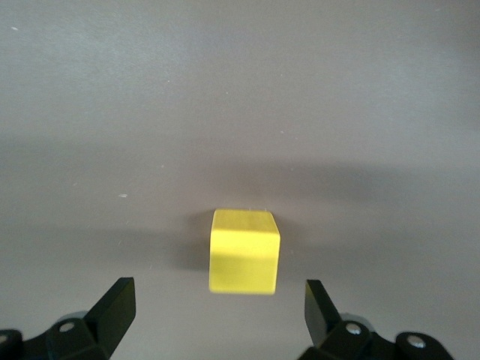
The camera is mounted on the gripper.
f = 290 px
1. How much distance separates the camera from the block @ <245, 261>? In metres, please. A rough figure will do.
0.21
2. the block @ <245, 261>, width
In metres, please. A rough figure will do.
0.05
